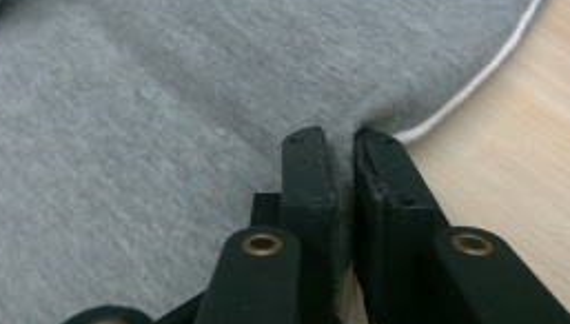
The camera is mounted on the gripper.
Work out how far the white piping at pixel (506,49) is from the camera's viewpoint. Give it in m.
0.109 m
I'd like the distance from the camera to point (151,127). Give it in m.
0.106 m
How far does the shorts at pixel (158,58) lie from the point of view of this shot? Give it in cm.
11.4 cm
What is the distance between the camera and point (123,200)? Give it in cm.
9.8 cm
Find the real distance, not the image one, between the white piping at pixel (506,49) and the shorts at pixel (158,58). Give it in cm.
8.2 cm
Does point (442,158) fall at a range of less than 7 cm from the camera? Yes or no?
No
